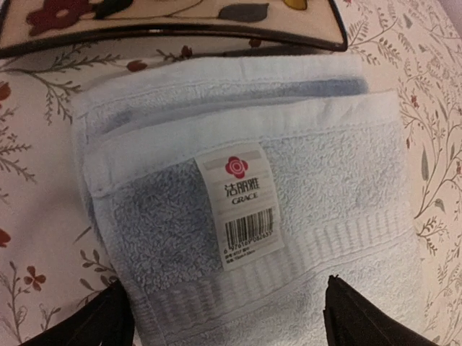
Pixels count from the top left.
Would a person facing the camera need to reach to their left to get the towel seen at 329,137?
yes
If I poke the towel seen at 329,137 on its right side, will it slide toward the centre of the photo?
yes
